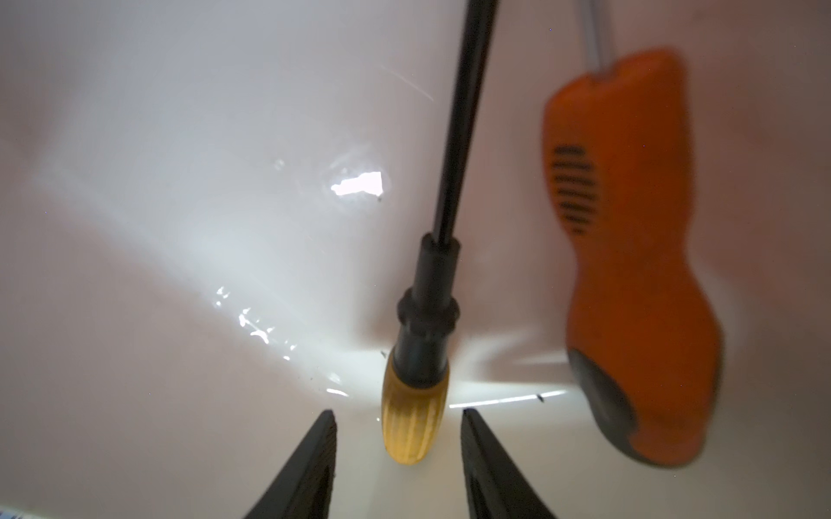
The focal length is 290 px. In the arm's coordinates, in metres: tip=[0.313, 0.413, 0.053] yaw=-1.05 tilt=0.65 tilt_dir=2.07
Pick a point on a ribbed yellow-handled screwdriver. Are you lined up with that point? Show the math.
Ribbed yellow-handled screwdriver: pixel (416, 405)
Spot straight below the gripper: (412, 417)
Error right in the image: about 0.001 m
Error up in the image: about 0.005 m
Image right, in the arm's axes = (cos(yaw), sin(yaw)) = (cos(-1.05), sin(-1.05)) = (0.498, -0.867)
Image up, in the arm's axes = (-sin(yaw), cos(yaw)) = (0.867, 0.498)
Move = error right * image right + error up * image up = 0.001 * (0.498, -0.867) + 0.005 * (0.867, 0.498) = (0.005, 0.002) m
Target = tip + move = (0.313, 0.413) + (0.005, 0.002) = (0.318, 0.415) m
Length of the move = sqrt(0.005^2 + 0.002^2) = 0.005 m
Lined up (within 0.02 m)? 0.005 < 0.02, so yes
